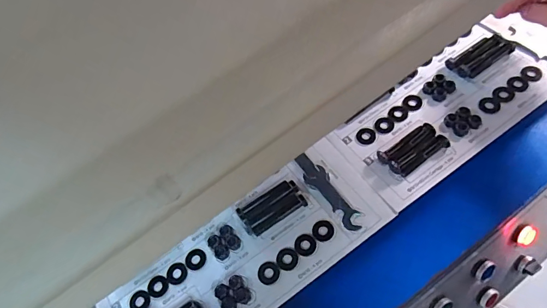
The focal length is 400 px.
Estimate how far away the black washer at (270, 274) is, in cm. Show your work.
Opposite edges: (268, 261), (268, 285)
Actual size ≈ 2.6 cm
Apparent size = 285 − 261 = 24 px
Distance from the camera = focal length × actual size ÷ apparent size = 400 × 2.6 ÷ 24 = 43.3 cm
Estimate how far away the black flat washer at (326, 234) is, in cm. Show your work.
Opposite edges: (311, 231), (334, 231)
Actual size ≈ 2.6 cm
Apparent size = 334 − 311 = 23 px
Distance from the camera = focal length × actual size ÷ apparent size = 400 × 2.6 ÷ 23 = 45.2 cm
